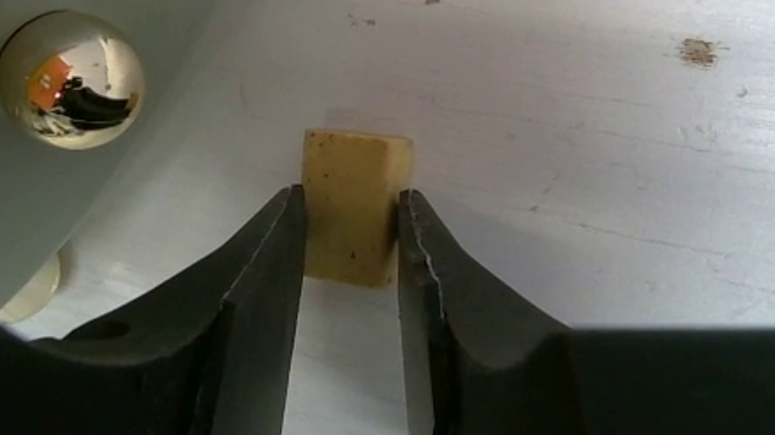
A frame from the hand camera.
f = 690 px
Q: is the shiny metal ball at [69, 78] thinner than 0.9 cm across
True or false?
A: false
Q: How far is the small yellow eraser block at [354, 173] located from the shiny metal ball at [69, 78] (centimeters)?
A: 6
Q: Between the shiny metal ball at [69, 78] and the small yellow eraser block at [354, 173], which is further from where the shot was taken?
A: small yellow eraser block
